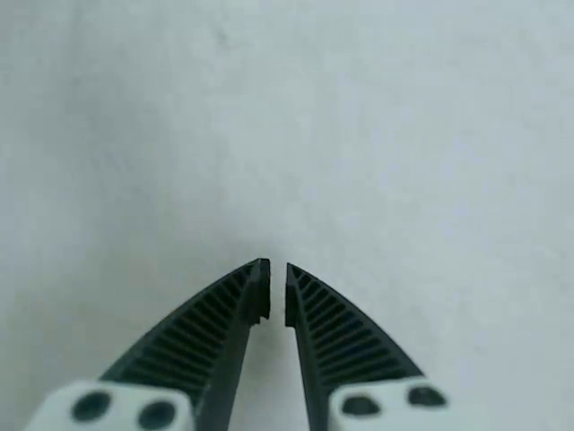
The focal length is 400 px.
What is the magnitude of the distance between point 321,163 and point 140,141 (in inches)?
2.68

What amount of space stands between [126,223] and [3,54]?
0.085 meters

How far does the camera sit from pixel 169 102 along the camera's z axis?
151mm

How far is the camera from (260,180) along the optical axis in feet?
0.476

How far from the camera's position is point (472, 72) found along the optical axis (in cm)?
14.0

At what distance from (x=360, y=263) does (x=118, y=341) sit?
0.090 meters

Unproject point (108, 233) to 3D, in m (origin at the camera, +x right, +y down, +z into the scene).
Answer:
(-0.068, 0.006, 0.149)

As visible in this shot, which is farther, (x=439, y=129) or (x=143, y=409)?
(x=439, y=129)

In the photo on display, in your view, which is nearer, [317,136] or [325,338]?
[325,338]

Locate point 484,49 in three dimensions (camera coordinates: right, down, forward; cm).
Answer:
(6.6, -5.7, 14.1)

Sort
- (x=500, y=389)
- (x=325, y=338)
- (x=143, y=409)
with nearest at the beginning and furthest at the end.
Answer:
(x=143, y=409), (x=325, y=338), (x=500, y=389)

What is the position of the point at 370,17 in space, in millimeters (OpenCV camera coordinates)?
(27, -71, 145)

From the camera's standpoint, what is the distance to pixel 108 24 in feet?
0.513

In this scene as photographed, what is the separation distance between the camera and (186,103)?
5.92 inches

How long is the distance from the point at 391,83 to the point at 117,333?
0.430 feet

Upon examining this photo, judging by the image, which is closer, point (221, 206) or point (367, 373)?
point (367, 373)

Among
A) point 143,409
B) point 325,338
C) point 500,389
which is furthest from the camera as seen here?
point 500,389

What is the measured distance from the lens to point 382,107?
14.1cm

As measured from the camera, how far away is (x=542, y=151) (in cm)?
13.6

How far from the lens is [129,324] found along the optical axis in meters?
0.145

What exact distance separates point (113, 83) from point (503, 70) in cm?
14.1

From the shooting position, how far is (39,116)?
6.11 inches

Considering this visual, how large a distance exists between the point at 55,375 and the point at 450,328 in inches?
5.50
